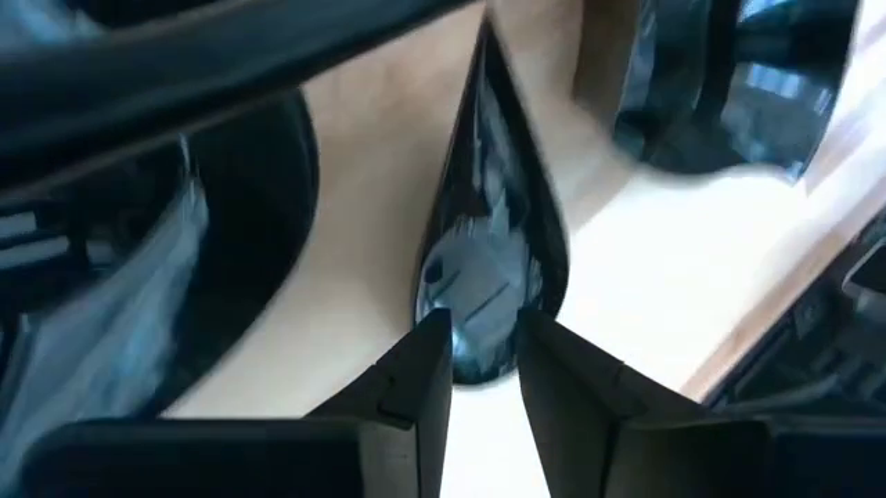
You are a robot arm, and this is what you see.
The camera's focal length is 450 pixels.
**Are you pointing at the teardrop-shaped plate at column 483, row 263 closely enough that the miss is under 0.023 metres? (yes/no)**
Yes

